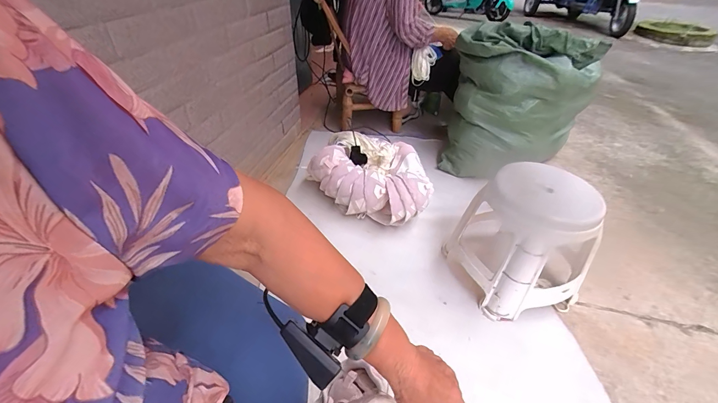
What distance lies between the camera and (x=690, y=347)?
803 mm

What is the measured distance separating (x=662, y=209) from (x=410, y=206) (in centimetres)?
102.8

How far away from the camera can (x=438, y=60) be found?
4.634 ft

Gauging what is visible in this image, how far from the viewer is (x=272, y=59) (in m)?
1.120

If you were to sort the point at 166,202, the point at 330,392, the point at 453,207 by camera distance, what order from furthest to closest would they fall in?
the point at 453,207 → the point at 330,392 → the point at 166,202

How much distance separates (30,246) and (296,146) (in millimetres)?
1417

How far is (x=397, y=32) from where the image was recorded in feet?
4.101

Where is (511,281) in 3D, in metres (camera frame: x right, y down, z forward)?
(0.364, 0.191, 0.774)

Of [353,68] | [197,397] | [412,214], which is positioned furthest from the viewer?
[353,68]

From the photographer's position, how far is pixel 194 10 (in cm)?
75.4

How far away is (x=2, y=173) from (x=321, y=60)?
198.0 cm

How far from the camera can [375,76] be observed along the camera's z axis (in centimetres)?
141.3

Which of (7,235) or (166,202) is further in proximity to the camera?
(166,202)

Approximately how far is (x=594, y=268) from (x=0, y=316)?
47.68 inches

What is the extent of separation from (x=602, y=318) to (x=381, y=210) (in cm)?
66.7

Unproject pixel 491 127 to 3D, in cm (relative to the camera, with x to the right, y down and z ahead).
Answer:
(48.4, -27.2, 118.4)

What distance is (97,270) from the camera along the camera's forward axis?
163mm

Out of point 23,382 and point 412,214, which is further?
point 412,214

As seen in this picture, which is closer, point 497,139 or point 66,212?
point 66,212

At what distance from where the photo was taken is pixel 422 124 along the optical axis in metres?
1.702

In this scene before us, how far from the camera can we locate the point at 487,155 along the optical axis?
49.67 inches

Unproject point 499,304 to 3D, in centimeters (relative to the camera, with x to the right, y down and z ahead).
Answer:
(35.3, 25.9, 81.6)

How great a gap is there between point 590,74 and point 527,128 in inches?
15.08
